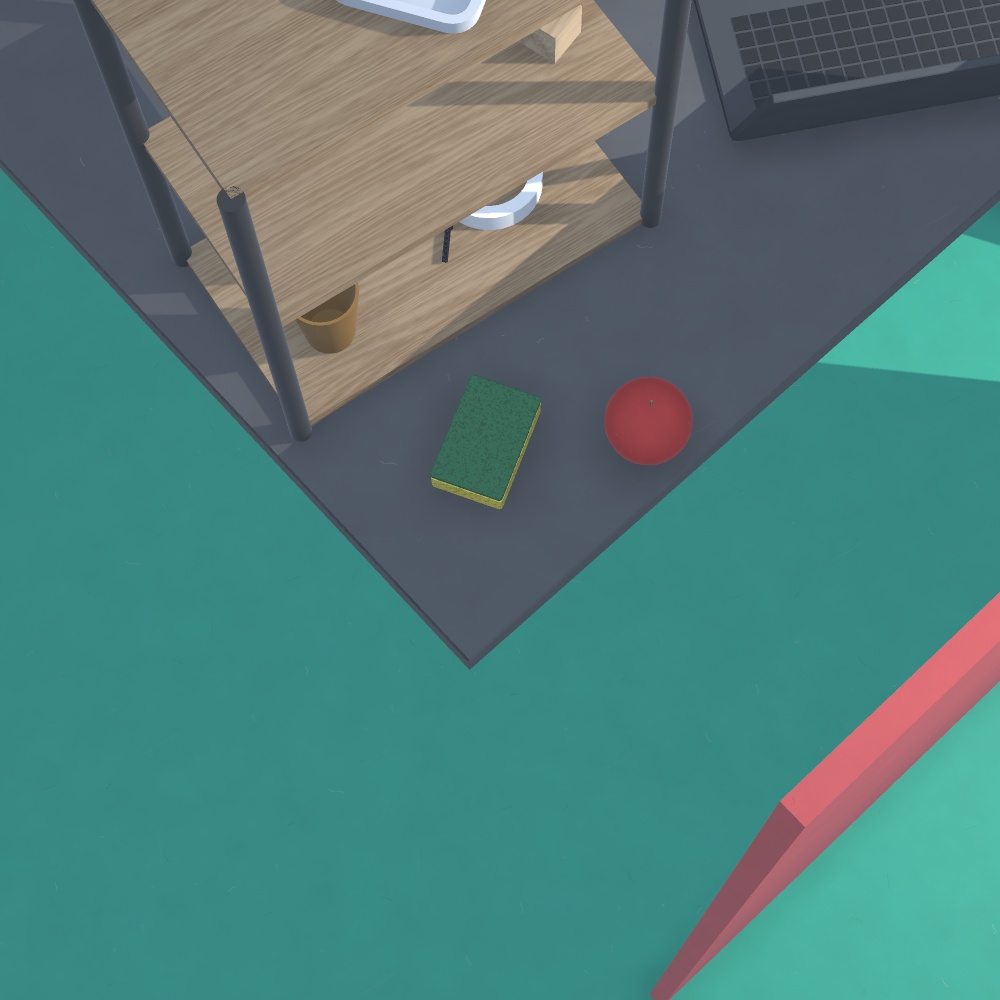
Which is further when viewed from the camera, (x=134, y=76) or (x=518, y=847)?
(x=518, y=847)

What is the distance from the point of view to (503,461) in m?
1.709

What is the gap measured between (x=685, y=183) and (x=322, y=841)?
0.930 metres

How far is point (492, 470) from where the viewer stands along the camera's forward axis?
1706 mm

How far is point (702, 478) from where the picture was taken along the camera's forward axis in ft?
7.987

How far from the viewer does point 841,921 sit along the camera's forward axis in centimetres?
224.7

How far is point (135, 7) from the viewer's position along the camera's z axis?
1.390m

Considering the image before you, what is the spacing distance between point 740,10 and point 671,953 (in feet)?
3.524

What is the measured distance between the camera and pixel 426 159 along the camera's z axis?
62.54 inches

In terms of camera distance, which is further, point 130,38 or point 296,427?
point 296,427

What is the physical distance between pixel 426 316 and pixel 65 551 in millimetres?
831

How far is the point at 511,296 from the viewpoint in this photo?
70.19 inches

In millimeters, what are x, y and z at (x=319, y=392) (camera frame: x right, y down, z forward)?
(-166, -99, 1753)

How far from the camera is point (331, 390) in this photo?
175.3 centimetres

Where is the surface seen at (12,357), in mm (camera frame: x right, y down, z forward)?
(-639, -187, 2503)

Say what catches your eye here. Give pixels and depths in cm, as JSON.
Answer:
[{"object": "laptop", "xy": [842, 50], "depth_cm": 186.5}]

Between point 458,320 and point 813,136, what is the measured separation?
39.5 centimetres

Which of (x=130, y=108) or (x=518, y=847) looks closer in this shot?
(x=130, y=108)
